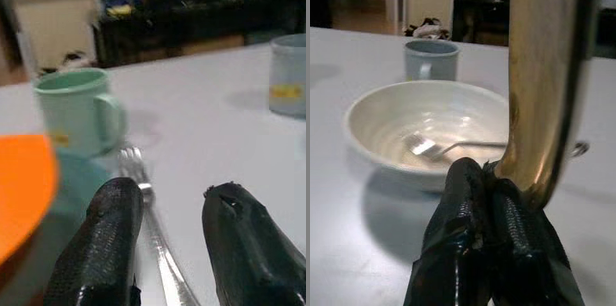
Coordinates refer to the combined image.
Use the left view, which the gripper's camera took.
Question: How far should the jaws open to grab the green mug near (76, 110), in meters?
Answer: 0.078

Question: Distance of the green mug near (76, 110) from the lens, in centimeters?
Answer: 31.7

